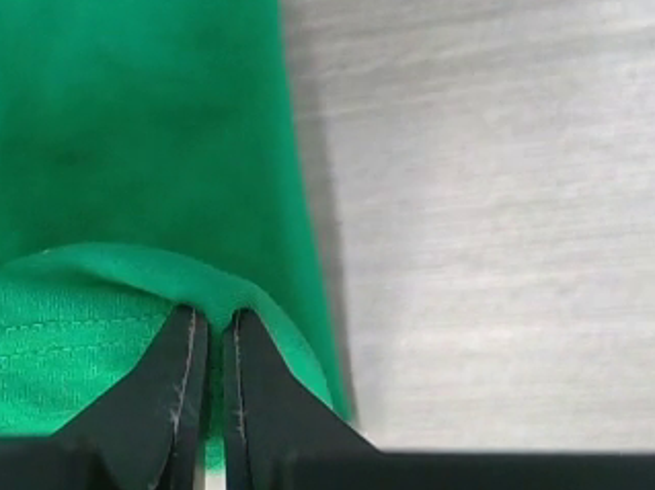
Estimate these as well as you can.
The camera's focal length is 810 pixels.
Give me the direct distance from point (393, 322) to point (167, 195).
1: 0.12m 2: 0.08m
2
distance camera point (393, 322)
1: 0.38m 2: 0.25m
2
Checking: how far is point (167, 195) from my camera right now?
1: 0.43m 2: 0.23m
2
Estimate the camera's range to point (551, 349).
1: 0.05m 2: 0.11m 3: 0.24m 4: 0.53m
3
Give the depth of point (376, 93) relative to the camera.
1: 0.04m 2: 0.22m 3: 0.13m 4: 0.08m
2
Could you estimate how far point (499, 5) is from the camera?
1: 0.21m 2: 0.42m 3: 0.85m
1
Camera distance of point (257, 44)?
1: 0.31m 2: 0.14m 3: 0.21m
3
